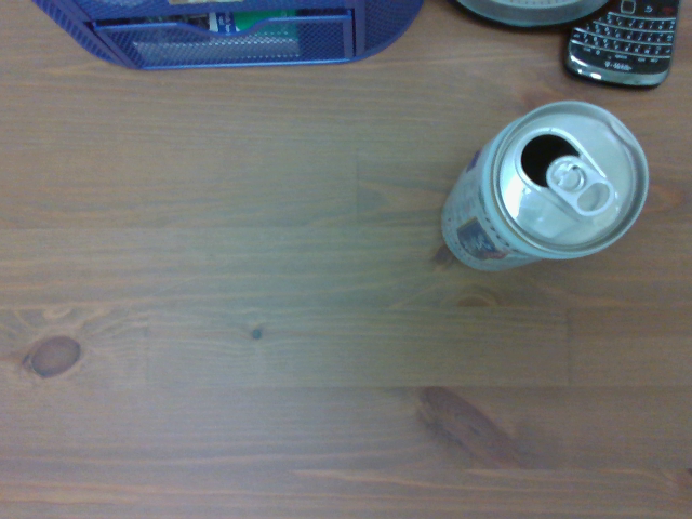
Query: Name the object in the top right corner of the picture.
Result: It is a phone with a physical keyboard.
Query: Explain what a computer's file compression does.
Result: File compression encodes data so that it takes up less storage space.
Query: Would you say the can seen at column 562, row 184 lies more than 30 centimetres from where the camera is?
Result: no
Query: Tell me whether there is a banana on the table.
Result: No, there is no banana on the table.
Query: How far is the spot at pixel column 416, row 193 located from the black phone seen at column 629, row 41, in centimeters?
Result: roughly 14.4 centimetres
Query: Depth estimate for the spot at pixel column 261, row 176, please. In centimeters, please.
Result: roughly 38.1 centimetres
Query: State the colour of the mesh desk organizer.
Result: The mesh desk organizer is blue.
